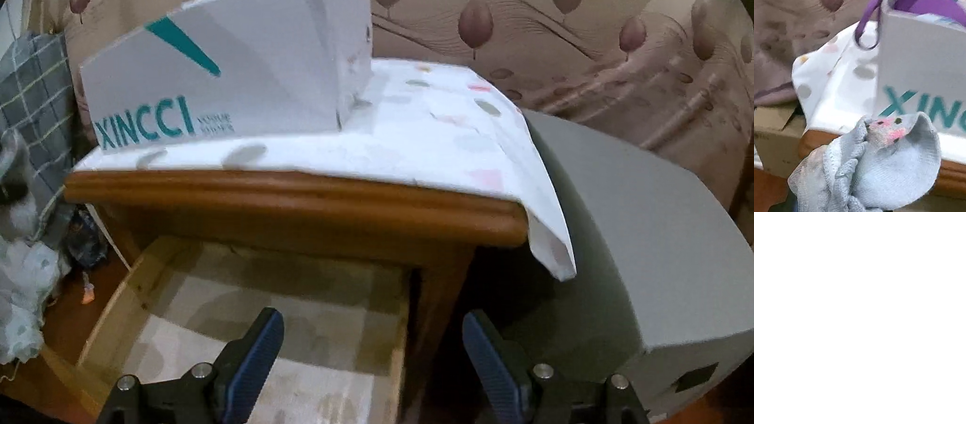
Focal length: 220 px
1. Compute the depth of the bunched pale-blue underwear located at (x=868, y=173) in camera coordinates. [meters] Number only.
0.084
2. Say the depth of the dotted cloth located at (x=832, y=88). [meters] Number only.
0.267
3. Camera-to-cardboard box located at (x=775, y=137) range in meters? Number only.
0.548
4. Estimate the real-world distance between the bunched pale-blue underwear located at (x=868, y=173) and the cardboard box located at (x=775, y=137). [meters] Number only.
0.519
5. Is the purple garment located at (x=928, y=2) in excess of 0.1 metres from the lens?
Yes.
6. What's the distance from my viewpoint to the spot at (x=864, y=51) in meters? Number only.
0.354
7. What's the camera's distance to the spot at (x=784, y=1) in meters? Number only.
0.465
